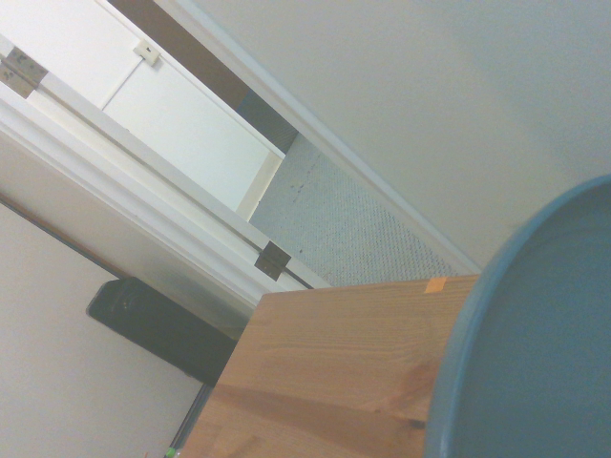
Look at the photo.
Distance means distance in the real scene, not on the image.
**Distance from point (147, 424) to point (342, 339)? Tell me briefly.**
That's roughly 195 centimetres.

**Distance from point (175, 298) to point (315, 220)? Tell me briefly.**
That's roughly 71 centimetres.

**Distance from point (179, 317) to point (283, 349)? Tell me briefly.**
That's roughly 139 centimetres.

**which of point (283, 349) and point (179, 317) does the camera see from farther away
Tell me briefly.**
Point (179, 317) is the more distant one.

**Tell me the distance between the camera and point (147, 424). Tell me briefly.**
I'd say 230 centimetres.

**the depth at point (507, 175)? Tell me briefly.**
Point (507, 175) sits about 82 centimetres away.

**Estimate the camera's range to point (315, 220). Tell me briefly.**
Looks like 261 centimetres.

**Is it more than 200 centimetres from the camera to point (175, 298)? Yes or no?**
Yes.

